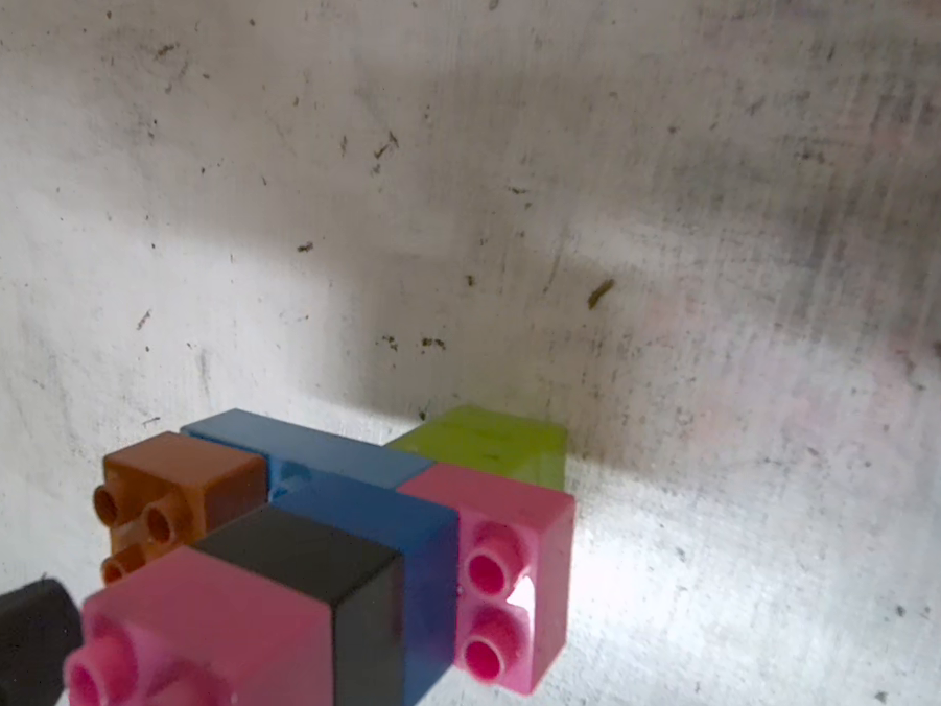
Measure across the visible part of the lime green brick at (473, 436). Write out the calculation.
Actual span ~ 3.6 cm
Edge pixels: (422, 424), (565, 459)
Apparent span = sqrt((565 - 422)**2 + (459 - 424)**2) = 147 px
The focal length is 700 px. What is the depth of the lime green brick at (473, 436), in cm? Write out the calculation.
Depth = focal length * actual span / apparent span = 700 * 3.6 / 147 = 17.1 cm
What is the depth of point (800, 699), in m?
0.157
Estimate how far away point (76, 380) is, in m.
0.283
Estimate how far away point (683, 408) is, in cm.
15.9
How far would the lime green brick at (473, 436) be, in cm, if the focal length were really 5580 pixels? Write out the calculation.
Depth = focal length * actual span / apparent span = 5580 * 3.6 / 147 = 136.7 cm
